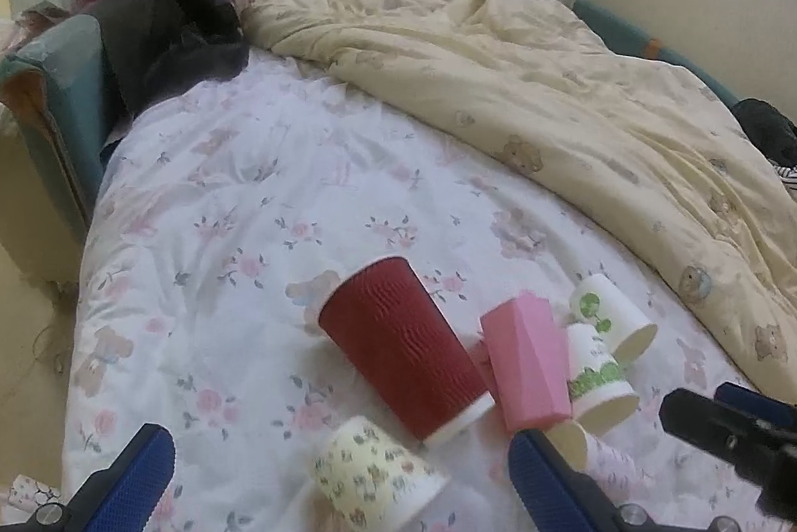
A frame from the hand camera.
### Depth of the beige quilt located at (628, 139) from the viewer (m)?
0.472 m

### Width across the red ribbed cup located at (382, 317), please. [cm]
6.9 cm

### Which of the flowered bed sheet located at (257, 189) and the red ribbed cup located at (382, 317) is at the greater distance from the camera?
the flowered bed sheet

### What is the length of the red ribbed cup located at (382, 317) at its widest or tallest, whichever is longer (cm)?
11.9 cm

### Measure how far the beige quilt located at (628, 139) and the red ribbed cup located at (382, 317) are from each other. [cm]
56.8 cm

